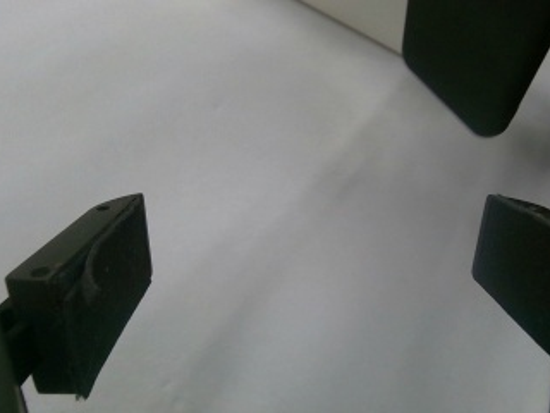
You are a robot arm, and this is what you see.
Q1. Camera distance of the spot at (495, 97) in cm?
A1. 16.8

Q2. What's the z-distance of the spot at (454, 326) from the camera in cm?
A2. 20.2

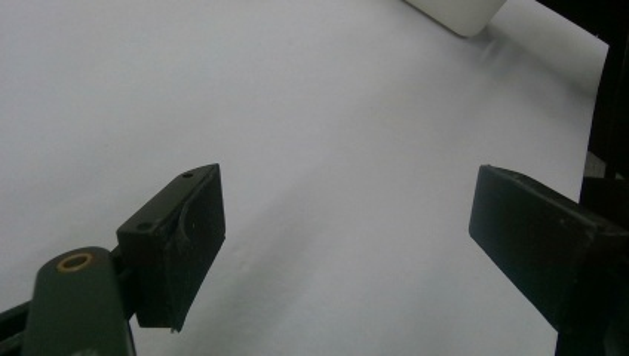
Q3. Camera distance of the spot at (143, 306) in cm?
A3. 6.8

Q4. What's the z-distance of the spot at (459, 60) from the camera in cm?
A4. 31.2

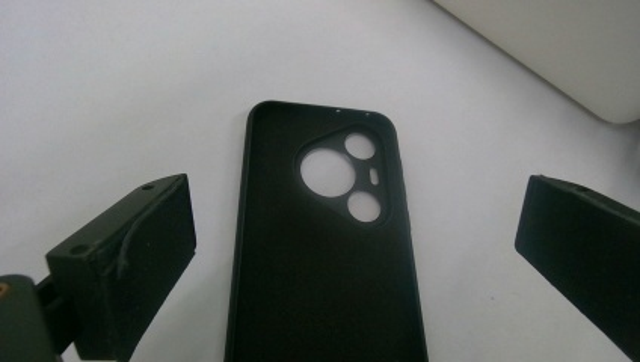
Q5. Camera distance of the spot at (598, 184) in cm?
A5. 20.9

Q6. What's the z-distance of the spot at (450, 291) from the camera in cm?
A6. 15.5

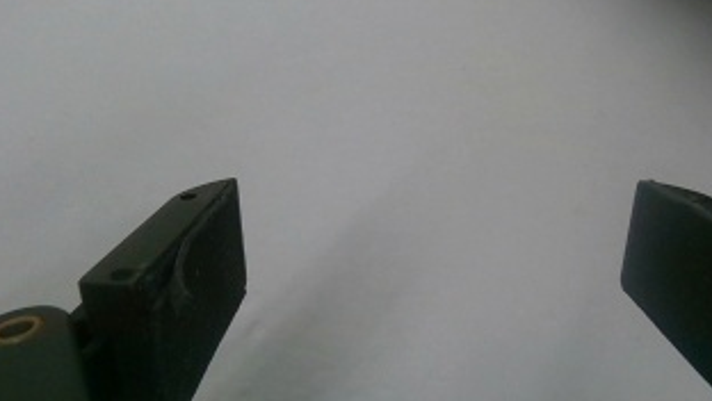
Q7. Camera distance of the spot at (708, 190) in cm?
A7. 21.8

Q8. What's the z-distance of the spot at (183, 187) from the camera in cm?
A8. 16.5

